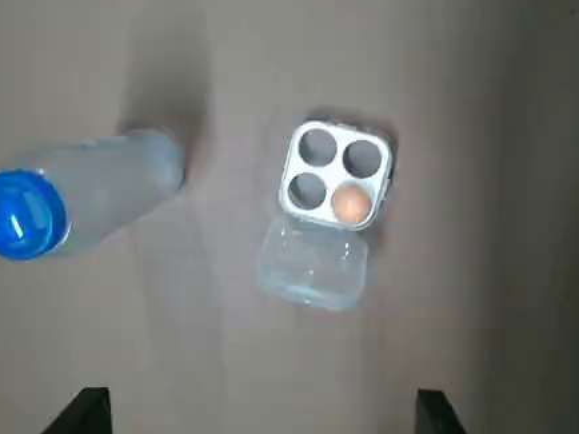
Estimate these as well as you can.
Q: in the gripper's frame, how should the end effector translate to align with the open egg box located at (332,176)? -> 41 mm right and 56 mm up
how far is the open egg box located at (332,176) in front of gripper along the direction its pointing -> 390 mm
